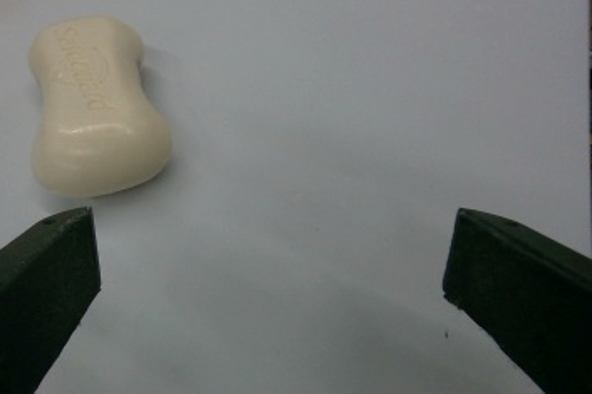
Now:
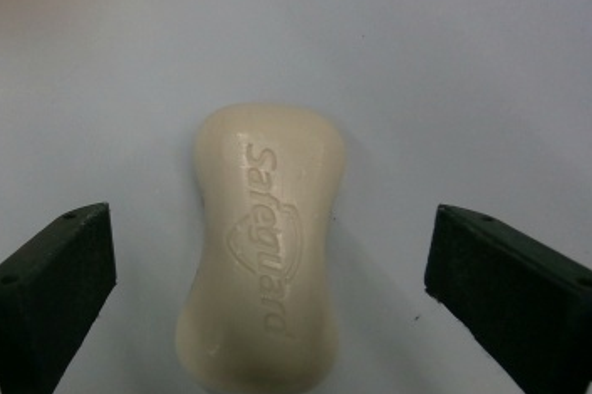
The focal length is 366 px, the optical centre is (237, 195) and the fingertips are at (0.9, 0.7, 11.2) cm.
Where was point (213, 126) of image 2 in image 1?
[33, 38]
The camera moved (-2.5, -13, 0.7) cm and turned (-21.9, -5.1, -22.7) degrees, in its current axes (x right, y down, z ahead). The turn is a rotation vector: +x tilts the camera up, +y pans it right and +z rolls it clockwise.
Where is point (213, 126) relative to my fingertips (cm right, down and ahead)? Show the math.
Same point in image 1: (33, 38)
Lens distortion: small
Without the rotation = (33, 38) rotated by (21.9, 5.1, 22.7) degrees = (142, -248)
Parallax in y = -248 − 126 = -374 px
Pixels from centre = -248 − 195 = -443 px
Depth = (focal length × move down − pixels from centre × move ahead) / parallax = (366 × (-13) − (-443) × 0.7) / (-374) = (-4758 − (-310.1)) / (-374) = -4447.9 / (-374) = 11.9 cm
Right of the camera = (x − centre x) × depth / focal length = (213 − 237) × 11.9 / 366 = -0.8 cm
Down from the camera = (y − centre y) × depth / focal length = (126 − 195) × 11.9 / 366 = -2.2 cm
Offset = (right, down, depth) − fingertips = (-0.8, -2.2, 11.9) − (0.9, 0.7, 11.2) = (-1.7, -2.9, 0.7) cm
Would the fingertips close on that exact spot? no
